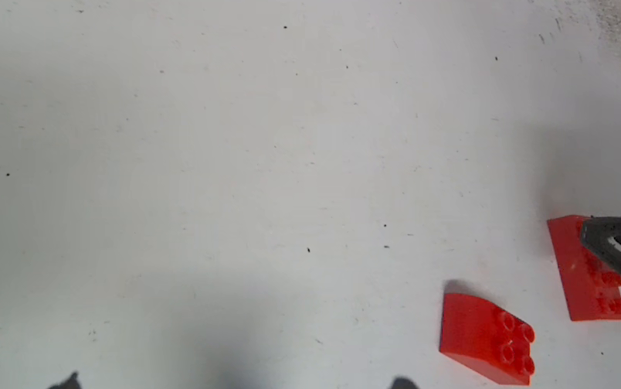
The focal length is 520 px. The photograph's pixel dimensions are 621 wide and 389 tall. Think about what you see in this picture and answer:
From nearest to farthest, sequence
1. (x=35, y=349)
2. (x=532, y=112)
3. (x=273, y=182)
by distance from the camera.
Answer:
(x=35, y=349)
(x=273, y=182)
(x=532, y=112)

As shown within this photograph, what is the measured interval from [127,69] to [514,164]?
28.9 centimetres

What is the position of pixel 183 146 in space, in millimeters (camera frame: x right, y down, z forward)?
(-64, -22, 251)

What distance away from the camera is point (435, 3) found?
1.335ft

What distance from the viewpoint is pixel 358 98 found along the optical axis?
0.331 metres

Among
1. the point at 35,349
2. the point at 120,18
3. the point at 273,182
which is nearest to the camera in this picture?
the point at 35,349

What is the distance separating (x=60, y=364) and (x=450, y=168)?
26.1 cm

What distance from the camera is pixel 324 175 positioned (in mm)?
299

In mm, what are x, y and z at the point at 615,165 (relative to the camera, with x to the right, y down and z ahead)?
(258, -28, 492)

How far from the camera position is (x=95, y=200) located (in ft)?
0.724

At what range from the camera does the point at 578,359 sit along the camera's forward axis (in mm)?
386

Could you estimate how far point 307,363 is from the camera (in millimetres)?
265

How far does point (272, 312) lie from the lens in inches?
10.23

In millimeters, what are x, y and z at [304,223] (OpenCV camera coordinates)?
(-5, 13, 284)

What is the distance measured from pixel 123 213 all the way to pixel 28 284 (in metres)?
0.047

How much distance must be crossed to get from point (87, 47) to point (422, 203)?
0.216 m

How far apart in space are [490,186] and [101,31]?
275 millimetres

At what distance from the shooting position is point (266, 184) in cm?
27.5

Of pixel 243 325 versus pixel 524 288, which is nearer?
pixel 243 325

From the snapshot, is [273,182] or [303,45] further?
[303,45]

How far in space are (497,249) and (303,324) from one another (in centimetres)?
16.2

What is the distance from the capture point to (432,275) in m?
0.329

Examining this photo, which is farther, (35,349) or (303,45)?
(303,45)
